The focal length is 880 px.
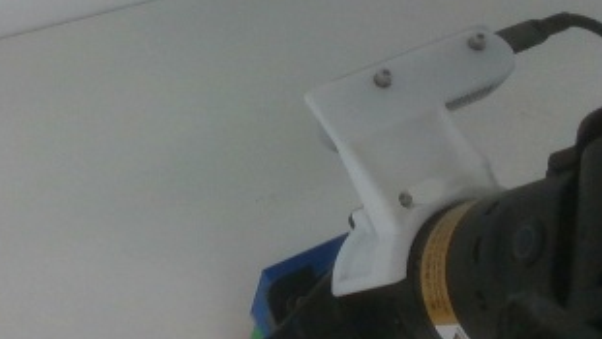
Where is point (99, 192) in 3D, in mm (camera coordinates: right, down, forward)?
(-147, 17, 633)

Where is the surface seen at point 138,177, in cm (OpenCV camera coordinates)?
(-12.1, 0.6, 64.7)

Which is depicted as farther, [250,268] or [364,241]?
[250,268]

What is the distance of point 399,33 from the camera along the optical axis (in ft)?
2.565

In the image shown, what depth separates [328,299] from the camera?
34.1cm

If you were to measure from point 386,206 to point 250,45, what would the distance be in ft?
1.516

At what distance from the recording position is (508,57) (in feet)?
1.123

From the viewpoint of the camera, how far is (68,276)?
585 mm

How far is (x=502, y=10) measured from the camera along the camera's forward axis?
82.0 centimetres

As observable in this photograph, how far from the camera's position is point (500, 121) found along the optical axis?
734 mm

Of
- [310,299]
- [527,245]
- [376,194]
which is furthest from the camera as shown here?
[310,299]

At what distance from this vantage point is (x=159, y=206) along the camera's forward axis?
635 mm

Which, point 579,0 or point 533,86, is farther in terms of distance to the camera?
point 579,0

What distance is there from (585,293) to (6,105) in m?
0.547

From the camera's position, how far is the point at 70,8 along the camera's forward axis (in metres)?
0.686

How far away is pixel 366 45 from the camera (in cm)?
76.7

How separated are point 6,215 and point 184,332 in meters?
0.153

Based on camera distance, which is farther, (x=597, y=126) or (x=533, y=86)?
(x=533, y=86)

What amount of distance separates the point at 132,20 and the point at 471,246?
1.777 ft

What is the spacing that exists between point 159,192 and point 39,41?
179 mm

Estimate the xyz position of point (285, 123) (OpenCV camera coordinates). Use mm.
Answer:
(-12, -37, 699)

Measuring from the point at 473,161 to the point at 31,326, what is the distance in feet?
1.159

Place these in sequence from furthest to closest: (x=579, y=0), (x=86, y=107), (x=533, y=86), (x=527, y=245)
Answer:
(x=579, y=0) > (x=533, y=86) > (x=86, y=107) > (x=527, y=245)
